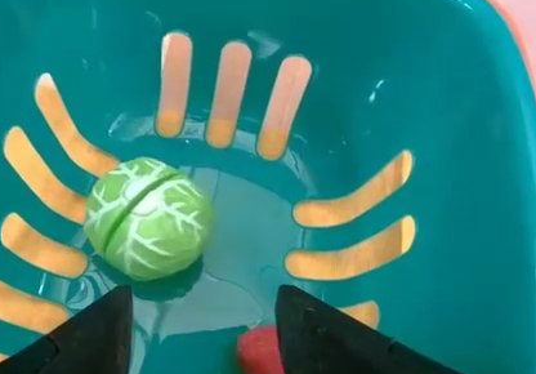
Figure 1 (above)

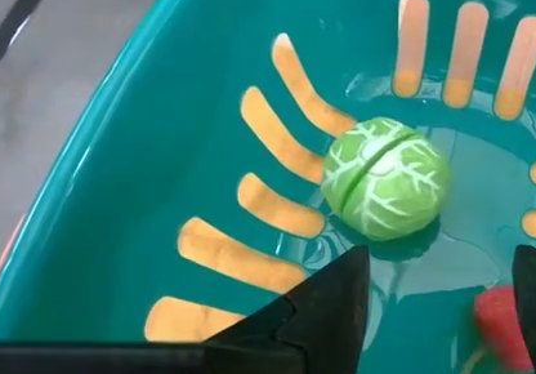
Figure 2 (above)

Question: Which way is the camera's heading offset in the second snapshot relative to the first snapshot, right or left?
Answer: Left.

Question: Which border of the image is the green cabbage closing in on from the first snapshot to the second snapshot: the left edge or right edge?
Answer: Right edge.

